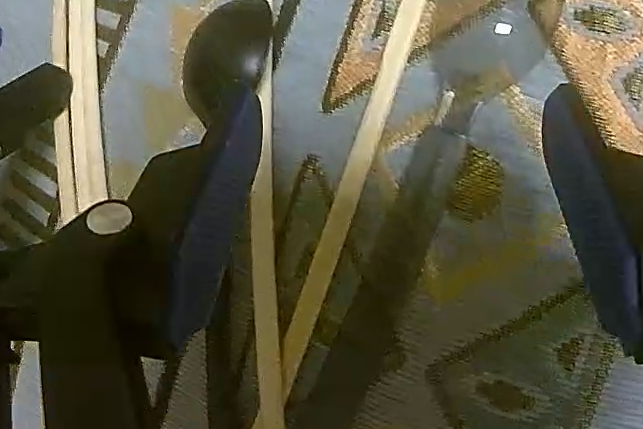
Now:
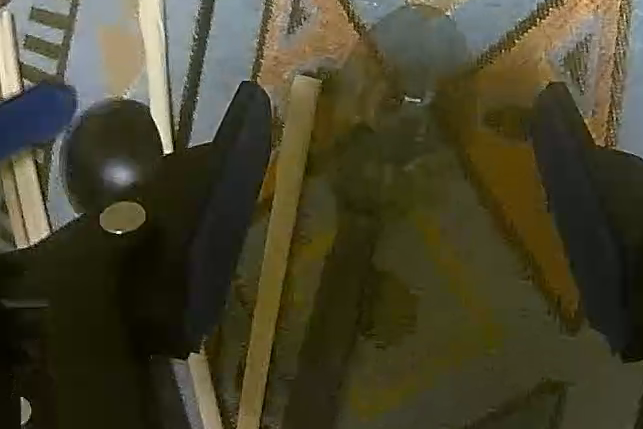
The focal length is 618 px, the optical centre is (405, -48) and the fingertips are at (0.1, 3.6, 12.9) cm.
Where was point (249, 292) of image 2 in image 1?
[331, 175]
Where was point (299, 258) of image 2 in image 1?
[389, 142]
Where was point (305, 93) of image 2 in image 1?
out of view
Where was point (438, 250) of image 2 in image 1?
[526, 131]
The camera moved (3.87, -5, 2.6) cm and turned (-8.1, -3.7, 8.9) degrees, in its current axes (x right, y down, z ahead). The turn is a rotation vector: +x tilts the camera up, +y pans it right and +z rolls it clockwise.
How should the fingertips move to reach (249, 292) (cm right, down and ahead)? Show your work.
Same point in image 1: (331, 175)
Lens distortion: too large to triangulate
Estimated depth ~ 13.9 cm
Right of the camera ~ -4.1 cm
Down from the camera ~ 8.8 cm
From the fingertips = (right, down, depth) - fingertips = (-4.1, 8.8, 13.9) - (0.1, 3.6, 12.9) = (-4.2, 5.2, 1.0) cm
Between the fingers? no
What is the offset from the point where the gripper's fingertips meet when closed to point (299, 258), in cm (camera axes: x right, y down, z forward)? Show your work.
Same point in image 1: (389, 142)
Lens distortion: too large to triangulate
Estimated depth ~ 13.7 cm
Right of the camera ~ -2.6 cm
Down from the camera ~ 7.5 cm
From the fingertips = (right, down, depth) - fingertips = (-2.6, 7.5, 13.7) - (0.1, 3.6, 12.9) = (-2.7, 3.9, 0.8) cm
Between the fingers? no
